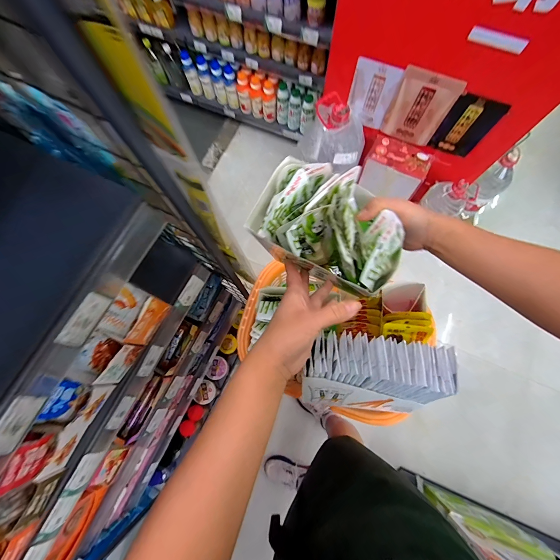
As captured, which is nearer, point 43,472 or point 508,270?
point 508,270

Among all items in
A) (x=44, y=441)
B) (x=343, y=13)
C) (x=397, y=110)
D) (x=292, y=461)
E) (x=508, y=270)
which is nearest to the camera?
(x=508, y=270)

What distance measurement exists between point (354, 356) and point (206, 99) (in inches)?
64.39

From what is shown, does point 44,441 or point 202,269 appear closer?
point 44,441

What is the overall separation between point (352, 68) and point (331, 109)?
0.131 meters

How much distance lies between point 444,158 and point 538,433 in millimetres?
1329

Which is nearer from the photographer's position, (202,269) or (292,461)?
(202,269)

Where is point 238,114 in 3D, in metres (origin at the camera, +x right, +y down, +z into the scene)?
(-0.228, -0.909, 1.514)

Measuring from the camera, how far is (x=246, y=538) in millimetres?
1027

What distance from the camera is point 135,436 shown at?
0.651 m

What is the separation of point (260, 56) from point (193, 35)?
0.328 metres

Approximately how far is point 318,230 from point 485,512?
138.0 centimetres

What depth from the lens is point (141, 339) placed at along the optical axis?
469 millimetres

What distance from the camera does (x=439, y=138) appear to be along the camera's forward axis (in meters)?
1.030

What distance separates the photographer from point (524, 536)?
0.959 meters

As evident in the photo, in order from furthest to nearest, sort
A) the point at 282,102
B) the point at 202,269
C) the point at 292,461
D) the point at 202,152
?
the point at 202,152
the point at 282,102
the point at 292,461
the point at 202,269

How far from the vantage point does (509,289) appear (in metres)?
0.305

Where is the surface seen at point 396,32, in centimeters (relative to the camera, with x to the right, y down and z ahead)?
(33.1, -70.3, 78.4)

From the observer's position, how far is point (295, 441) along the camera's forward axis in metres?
1.222

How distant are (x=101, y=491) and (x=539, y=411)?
5.617 feet

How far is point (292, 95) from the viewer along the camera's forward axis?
1.325 m

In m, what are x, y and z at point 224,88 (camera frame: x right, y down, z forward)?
(-0.287, -0.986, 1.425)

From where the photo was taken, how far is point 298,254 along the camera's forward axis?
29.6 centimetres
